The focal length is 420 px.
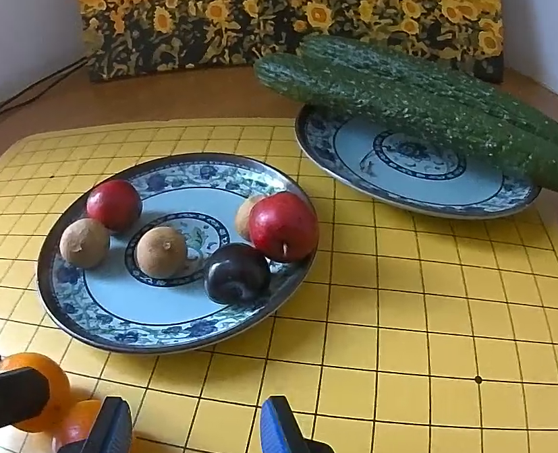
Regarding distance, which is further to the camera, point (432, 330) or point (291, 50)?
point (291, 50)

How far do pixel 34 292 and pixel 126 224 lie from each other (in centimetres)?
6.6

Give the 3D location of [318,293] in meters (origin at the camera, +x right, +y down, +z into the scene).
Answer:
(0.019, 0.031, 0.195)

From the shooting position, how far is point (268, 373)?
0.537 feet

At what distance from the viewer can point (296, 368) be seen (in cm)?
16.5

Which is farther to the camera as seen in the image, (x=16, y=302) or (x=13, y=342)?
(x=16, y=302)

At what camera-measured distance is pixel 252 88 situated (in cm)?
39.0

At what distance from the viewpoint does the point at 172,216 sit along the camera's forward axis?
0.236m

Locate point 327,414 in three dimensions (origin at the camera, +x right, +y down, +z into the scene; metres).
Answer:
(0.021, 0.071, 0.149)

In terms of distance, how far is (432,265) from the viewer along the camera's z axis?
208 millimetres

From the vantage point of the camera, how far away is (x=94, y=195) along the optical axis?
8.32 inches

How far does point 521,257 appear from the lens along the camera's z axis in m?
0.212

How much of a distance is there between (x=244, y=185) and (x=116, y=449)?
18.4cm

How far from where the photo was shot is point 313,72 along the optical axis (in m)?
0.277

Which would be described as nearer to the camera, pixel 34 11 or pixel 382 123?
pixel 382 123

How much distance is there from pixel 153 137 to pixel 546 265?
29.3 centimetres

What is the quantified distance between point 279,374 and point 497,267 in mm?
134

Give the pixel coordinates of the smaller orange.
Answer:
(79,422)
